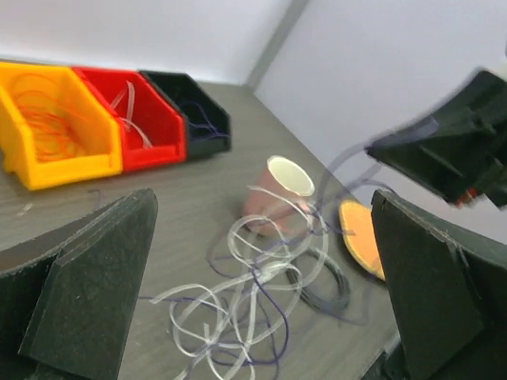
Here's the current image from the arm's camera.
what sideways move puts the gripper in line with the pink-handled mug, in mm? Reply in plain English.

I need to move sideways to line up with the pink-handled mug, and the move is 9 mm to the right.

